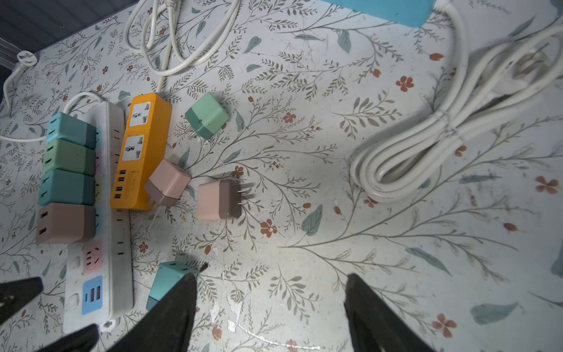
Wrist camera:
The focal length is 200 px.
- Is the right half of the image free of the white power strip?
- yes
- If the bare pink socket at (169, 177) is nudged a bit to the right in the camera view, does the horizontal gap between it and the teal plug at (67, 187) shrink?
- no
- If this photo were flipped upside down, would the white power strip appear below the teal plug at (67, 187)?
- no
- If the wrist camera rolled 180 degrees about its lens axis, on which side of the teal plug at (67, 187) would the bare pink socket appear, right or left?
- left
